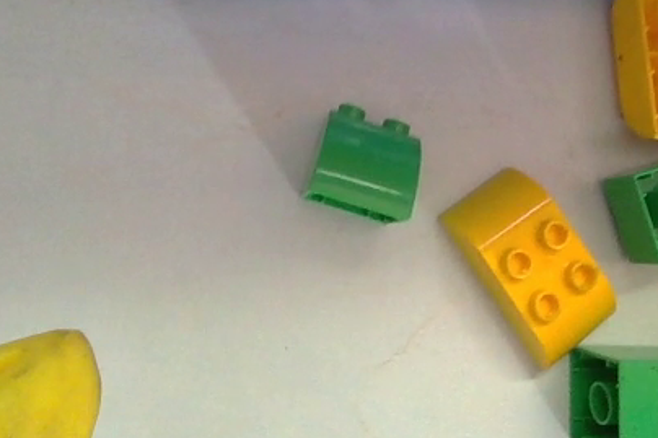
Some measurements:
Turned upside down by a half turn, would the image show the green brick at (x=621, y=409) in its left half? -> Yes
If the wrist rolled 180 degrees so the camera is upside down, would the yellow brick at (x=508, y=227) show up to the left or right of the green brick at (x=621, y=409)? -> Right
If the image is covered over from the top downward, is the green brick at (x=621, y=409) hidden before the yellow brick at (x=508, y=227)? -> No
